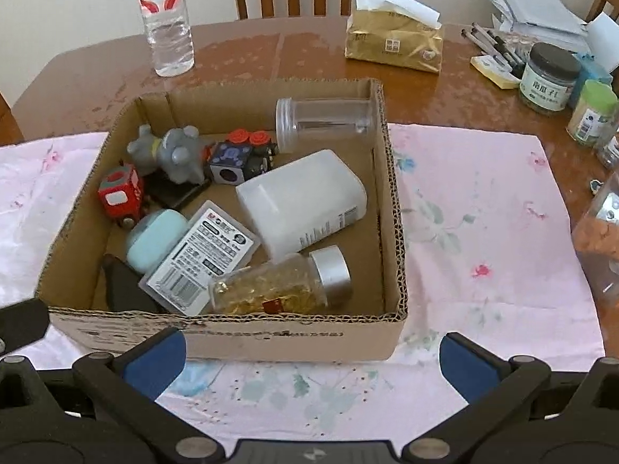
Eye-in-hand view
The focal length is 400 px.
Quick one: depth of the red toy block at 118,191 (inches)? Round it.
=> 11in
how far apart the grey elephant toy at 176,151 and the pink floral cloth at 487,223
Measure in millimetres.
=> 286mm
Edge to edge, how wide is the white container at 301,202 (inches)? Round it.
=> 3in
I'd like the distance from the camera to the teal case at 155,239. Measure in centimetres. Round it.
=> 29cm
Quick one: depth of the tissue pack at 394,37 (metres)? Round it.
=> 0.46m
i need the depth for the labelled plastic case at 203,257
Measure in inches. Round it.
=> 11in
